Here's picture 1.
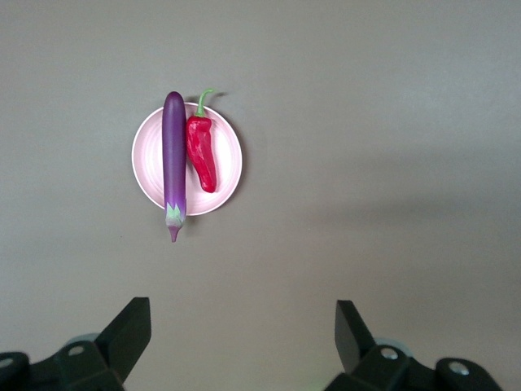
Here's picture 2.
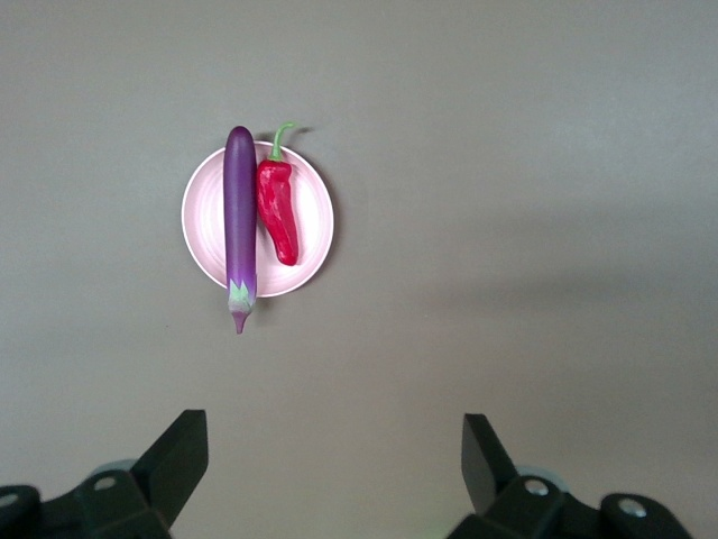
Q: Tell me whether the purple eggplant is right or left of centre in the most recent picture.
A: left
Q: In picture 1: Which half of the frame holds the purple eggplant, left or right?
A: left
